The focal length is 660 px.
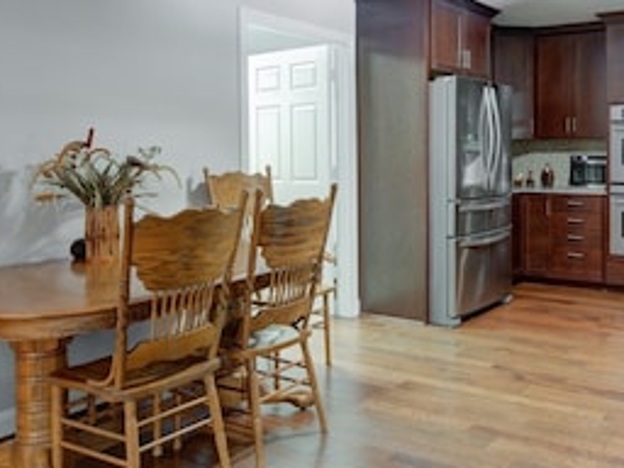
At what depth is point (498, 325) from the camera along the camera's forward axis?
4.46 m

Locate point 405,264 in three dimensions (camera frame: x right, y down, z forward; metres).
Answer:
(0.68, 0.21, 4.63)

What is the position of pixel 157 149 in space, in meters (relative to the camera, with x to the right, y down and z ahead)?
(-0.73, -0.44, 3.64)

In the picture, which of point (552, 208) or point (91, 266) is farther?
point (552, 208)

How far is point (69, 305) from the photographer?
2.34m

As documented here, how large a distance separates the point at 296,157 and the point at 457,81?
52.1 inches

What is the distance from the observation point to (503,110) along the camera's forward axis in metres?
4.76

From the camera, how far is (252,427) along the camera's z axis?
2999mm

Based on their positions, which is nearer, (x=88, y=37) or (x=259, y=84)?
(x=88, y=37)

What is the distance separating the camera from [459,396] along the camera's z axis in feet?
10.7

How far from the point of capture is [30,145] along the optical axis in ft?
10.7

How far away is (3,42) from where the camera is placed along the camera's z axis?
10.3ft

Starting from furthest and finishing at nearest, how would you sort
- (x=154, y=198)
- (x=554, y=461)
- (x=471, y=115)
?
(x=471, y=115) > (x=154, y=198) > (x=554, y=461)

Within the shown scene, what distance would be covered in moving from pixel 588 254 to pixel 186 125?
3.42 meters

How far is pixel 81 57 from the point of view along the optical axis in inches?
133

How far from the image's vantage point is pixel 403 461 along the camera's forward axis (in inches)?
104

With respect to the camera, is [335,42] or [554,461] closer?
[554,461]

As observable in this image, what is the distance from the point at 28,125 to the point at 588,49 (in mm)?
4385

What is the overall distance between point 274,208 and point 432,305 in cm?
222

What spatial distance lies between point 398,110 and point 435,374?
1856mm

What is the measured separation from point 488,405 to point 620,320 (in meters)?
1.85

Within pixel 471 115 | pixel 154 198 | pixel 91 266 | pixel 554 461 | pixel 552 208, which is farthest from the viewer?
pixel 552 208

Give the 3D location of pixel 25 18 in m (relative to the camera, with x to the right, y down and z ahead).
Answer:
(-1.19, -0.96, 3.19)
